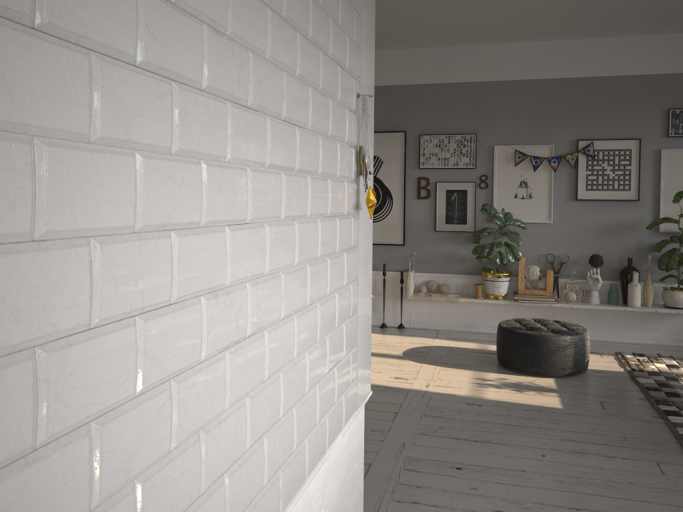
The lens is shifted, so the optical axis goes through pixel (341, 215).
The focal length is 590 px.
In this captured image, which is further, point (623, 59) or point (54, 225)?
point (623, 59)

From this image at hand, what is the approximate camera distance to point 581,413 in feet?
12.6

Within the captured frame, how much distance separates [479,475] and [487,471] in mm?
59

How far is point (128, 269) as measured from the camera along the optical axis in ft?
2.71

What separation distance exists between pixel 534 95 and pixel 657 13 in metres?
1.31

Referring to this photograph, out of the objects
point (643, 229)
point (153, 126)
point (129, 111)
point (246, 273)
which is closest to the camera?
point (129, 111)

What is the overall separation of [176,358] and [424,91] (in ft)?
18.7

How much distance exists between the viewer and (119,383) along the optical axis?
2.67ft

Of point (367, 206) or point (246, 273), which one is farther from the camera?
point (367, 206)

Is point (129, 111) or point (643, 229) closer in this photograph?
point (129, 111)

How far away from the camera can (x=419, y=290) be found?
622 centimetres

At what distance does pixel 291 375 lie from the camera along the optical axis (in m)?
1.48

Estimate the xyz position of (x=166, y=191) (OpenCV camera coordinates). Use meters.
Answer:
(-0.27, -0.04, 0.92)

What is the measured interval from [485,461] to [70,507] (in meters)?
2.78

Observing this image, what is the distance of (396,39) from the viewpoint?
5965 millimetres

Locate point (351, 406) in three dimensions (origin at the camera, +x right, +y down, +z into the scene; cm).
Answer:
(4, 67, 208)

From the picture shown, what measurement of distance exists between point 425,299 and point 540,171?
5.72 feet

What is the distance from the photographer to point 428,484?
2848mm

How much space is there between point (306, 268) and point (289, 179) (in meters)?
0.27

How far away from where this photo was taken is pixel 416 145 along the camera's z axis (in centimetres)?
634

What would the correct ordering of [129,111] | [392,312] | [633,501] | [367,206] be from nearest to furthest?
1. [129,111]
2. [367,206]
3. [633,501]
4. [392,312]

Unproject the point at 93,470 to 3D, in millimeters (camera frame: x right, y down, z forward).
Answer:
(-324, 333, 771)

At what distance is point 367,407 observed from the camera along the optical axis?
12.8ft
